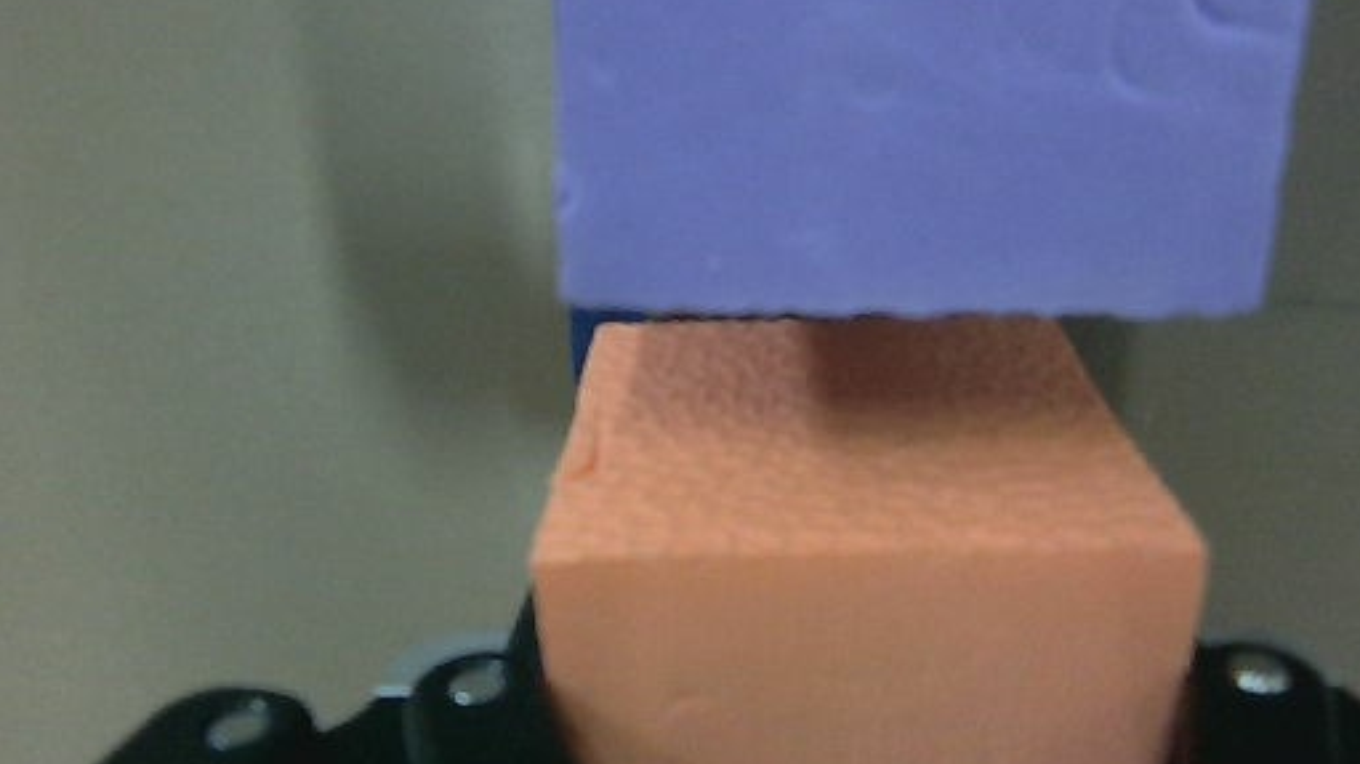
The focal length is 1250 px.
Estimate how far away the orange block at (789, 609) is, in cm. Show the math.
Actual span ≈ 5.6 cm
Endpoints: (538, 609), (1196, 609)
Span in pixels = 1196 - 538 = 658 px
Distance from the camera = focal length · actual span / span in pixels = 1250 · 5.6 / 658 = 10.6 cm
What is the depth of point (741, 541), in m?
0.107
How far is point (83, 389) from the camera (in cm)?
16.9
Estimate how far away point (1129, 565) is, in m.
0.105
